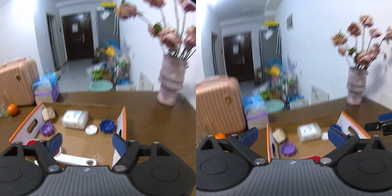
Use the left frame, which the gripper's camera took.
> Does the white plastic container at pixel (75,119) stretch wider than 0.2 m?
nope
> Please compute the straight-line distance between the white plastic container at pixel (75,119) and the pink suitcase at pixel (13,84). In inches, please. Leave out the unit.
14.9
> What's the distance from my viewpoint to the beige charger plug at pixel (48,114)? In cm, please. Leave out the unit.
41.7
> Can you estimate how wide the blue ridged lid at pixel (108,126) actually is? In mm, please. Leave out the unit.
56
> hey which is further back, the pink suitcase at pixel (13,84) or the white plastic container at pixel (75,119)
pink suitcase
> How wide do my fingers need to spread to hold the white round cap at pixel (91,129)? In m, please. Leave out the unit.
0.045
